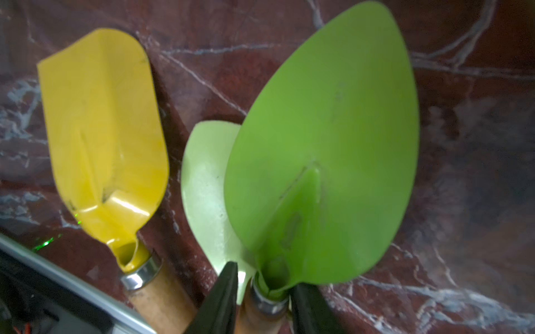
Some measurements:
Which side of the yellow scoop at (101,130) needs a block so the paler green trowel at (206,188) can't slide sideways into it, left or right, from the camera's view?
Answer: right
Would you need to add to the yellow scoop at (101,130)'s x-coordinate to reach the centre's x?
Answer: yes
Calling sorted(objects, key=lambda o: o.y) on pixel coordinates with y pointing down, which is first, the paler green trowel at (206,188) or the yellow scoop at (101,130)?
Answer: the yellow scoop
